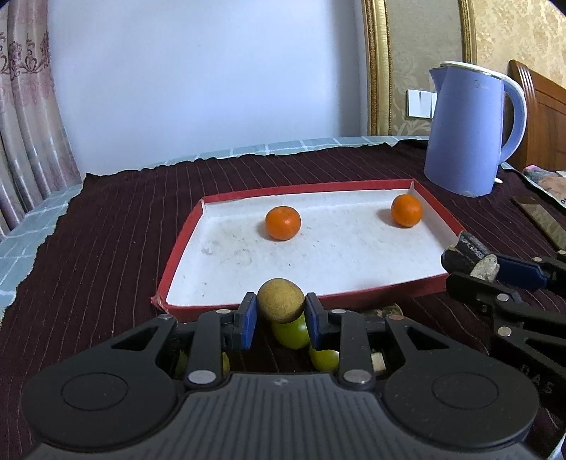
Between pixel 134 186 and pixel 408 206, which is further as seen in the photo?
pixel 134 186

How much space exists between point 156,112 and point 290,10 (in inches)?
23.20

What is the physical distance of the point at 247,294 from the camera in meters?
0.142

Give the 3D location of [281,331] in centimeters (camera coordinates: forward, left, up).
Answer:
(19.0, -0.1, -7.2)

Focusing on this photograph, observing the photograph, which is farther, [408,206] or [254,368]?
[408,206]

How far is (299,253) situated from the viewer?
0.298 meters

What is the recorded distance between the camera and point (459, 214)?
0.332 m

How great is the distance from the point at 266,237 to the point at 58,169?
1.151 metres

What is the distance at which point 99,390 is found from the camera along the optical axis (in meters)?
0.047

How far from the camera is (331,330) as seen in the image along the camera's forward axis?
0.097 m

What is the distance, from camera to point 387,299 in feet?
0.712

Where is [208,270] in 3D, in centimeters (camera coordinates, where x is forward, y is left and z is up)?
(28.4, 7.9, -3.9)

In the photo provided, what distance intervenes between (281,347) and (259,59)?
846 millimetres

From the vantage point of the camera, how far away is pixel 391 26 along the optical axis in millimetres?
553

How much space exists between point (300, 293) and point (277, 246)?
0.555 feet

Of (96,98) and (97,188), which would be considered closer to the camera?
(97,188)

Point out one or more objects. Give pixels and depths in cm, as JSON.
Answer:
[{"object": "brown fruit", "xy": [280, 300], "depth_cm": 13.7}, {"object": "cloth", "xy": [106, 248], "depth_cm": 33.7}]

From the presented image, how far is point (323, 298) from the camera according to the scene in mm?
203
